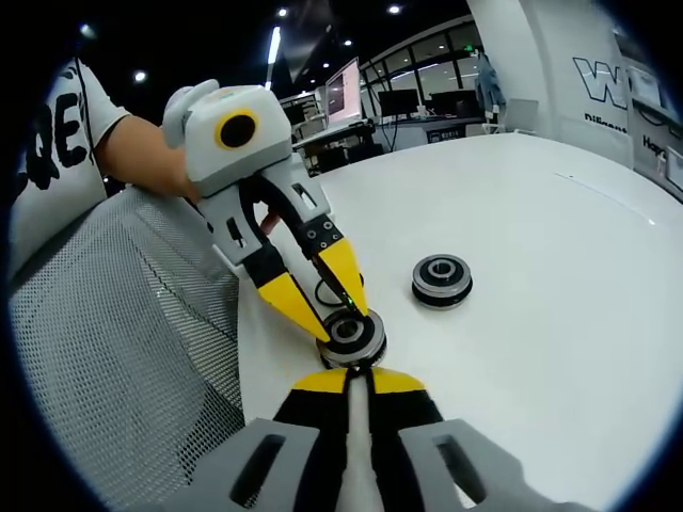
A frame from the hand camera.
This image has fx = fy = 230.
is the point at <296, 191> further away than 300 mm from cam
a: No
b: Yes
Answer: a
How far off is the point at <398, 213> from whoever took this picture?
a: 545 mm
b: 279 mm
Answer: b
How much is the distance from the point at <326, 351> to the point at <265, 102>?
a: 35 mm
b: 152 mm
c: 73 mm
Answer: b
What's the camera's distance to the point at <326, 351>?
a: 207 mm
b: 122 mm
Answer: b
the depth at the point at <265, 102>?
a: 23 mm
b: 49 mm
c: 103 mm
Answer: c
